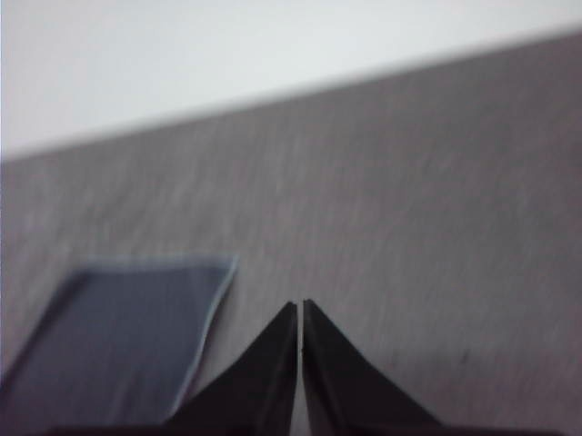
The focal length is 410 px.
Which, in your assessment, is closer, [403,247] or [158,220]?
[403,247]

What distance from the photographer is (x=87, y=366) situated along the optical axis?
411 mm

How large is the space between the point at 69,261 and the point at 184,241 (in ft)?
0.552

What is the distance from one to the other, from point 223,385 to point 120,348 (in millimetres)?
391

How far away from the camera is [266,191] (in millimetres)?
541

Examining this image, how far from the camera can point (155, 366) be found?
0.390 metres

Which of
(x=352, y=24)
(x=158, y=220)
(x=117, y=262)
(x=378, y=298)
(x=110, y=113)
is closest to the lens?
(x=378, y=298)

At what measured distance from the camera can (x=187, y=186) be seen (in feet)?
1.977

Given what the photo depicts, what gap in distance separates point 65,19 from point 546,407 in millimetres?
850

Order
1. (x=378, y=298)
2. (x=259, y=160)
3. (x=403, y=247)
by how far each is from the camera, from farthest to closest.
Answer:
1. (x=259, y=160)
2. (x=403, y=247)
3. (x=378, y=298)

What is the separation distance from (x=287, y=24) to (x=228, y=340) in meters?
0.517

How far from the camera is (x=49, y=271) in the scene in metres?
0.548

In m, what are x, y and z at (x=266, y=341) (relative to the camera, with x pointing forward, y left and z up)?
(0.098, 0.008, -0.030)

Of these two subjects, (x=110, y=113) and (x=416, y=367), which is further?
(x=110, y=113)

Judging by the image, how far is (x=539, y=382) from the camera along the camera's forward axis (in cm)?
29.1

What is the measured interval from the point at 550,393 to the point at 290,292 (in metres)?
0.225

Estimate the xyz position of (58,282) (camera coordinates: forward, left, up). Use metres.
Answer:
(0.524, 0.304, -0.084)

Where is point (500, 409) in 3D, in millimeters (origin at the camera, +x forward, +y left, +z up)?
(285, -139, -133)

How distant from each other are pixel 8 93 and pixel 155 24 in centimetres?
36.4

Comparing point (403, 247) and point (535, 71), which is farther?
point (535, 71)

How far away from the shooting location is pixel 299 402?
32.7 cm

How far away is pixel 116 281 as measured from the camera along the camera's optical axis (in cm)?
49.4

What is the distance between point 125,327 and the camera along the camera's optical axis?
1.433ft
